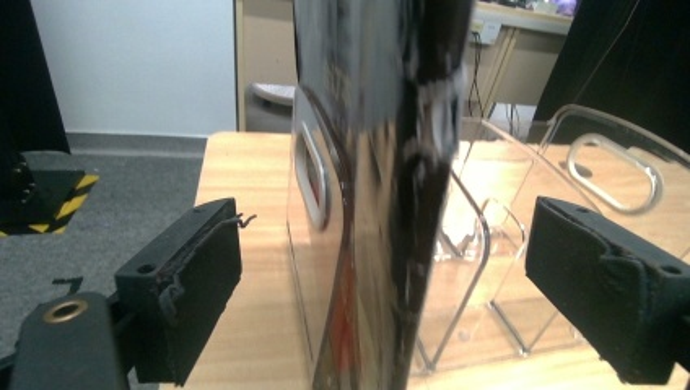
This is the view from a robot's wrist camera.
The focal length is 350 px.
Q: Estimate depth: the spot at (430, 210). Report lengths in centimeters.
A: 6.2 cm
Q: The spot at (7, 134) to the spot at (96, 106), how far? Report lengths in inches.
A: 15.3 in
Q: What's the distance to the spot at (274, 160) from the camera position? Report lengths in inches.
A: 17.2 in
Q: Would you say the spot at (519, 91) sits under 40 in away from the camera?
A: No
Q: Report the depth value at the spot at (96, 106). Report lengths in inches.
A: 54.3 in
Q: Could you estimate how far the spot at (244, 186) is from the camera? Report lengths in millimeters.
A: 382 mm
